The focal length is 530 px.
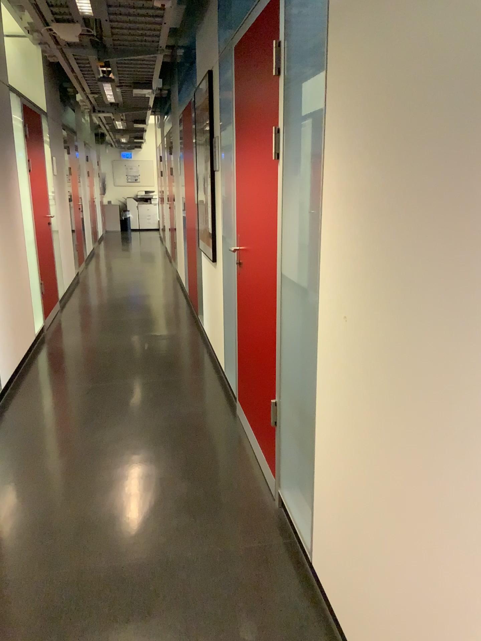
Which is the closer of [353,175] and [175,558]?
[353,175]

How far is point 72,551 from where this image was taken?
211cm

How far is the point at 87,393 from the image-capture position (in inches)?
145

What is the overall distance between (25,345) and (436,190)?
3.82m

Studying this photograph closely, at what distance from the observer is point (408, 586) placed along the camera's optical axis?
3.85 ft

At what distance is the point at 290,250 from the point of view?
6.72 ft

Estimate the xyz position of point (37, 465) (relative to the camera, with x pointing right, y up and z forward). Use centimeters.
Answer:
(-104, -79, 275)

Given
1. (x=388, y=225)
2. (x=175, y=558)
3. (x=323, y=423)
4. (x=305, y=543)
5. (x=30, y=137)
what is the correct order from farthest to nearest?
(x=30, y=137)
(x=175, y=558)
(x=305, y=543)
(x=323, y=423)
(x=388, y=225)

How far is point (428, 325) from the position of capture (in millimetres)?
1042

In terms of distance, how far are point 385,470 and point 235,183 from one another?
1939 mm

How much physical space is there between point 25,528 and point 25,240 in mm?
2622

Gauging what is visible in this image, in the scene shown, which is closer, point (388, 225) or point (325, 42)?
point (388, 225)

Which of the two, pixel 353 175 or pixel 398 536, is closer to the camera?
pixel 398 536

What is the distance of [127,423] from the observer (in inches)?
127

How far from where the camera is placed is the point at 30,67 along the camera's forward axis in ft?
14.9

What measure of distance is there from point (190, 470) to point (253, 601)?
3.01ft

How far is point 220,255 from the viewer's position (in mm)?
3596

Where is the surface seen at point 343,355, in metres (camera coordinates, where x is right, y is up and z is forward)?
(0.30, -0.12, 1.52)

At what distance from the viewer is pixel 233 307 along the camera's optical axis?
314cm

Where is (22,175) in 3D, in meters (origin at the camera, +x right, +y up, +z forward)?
(-1.74, 1.11, 4.27)

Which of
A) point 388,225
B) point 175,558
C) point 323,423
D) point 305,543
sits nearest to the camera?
point 388,225

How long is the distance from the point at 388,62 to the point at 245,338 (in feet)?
6.34

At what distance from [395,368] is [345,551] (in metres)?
0.67
